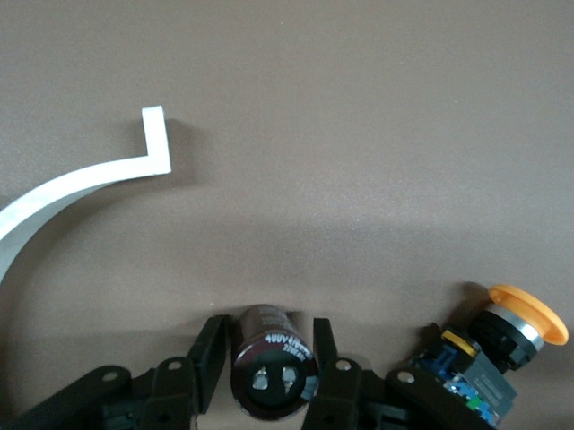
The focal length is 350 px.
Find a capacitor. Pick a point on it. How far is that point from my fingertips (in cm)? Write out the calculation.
Where the fingertips would meet: at (268, 350), depth ≈ 16.4 cm
Capacitor: at (273, 362), depth ≈ 11.9 cm
Ahead = object depth - fingertip depth = 11.9 - 16.4 = -4.5 cm
Right of the fingertips ≈ 0.5 cm
Down from the fingertips ≈ -1.3 cm
Total distance = √(ahead² + right² + down²) = √((-4.5)² + 0.5² + (-1.3)²) = 4.7 cm
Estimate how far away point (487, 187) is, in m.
0.188
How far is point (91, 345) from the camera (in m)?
0.141
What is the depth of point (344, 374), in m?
0.112
